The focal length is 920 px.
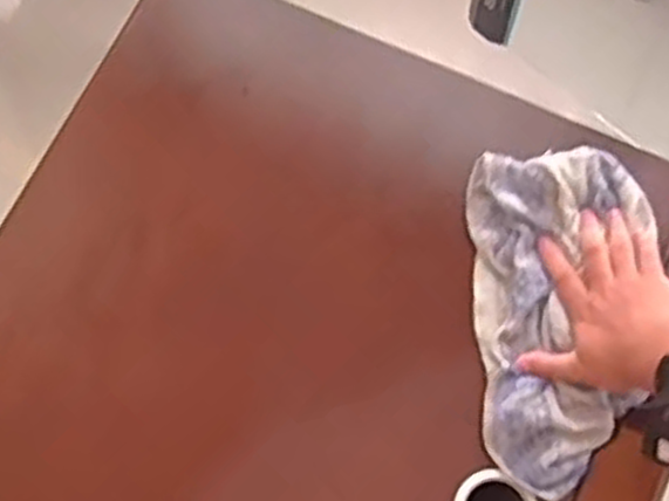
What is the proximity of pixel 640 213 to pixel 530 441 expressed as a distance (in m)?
0.201

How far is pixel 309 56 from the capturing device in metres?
0.803

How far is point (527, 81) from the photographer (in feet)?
5.329

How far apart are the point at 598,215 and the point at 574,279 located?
0.201 ft

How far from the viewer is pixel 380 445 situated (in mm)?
738

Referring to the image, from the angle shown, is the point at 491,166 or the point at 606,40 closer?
the point at 491,166

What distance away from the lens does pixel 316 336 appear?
2.450ft

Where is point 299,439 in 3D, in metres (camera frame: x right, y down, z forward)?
(-0.028, 0.152, 0.728)

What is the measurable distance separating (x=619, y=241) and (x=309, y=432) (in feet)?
0.932

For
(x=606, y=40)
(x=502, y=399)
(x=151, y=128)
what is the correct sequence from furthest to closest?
(x=606, y=40)
(x=151, y=128)
(x=502, y=399)

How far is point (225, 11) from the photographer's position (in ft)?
2.638

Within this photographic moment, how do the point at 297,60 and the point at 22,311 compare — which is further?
the point at 297,60

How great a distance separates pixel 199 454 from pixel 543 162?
0.352 metres

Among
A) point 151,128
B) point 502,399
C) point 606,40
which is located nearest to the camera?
point 502,399

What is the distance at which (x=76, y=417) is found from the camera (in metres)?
0.701

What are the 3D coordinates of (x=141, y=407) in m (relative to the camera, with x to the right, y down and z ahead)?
(-0.149, 0.123, 0.710)

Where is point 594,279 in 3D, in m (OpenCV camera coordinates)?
(0.195, 0.022, 0.684)

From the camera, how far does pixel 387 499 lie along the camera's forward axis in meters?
0.731

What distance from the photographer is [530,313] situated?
70.2 cm

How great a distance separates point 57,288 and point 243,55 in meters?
0.250

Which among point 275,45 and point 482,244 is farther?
point 275,45

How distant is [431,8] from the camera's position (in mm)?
1684

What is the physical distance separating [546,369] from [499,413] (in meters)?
0.049
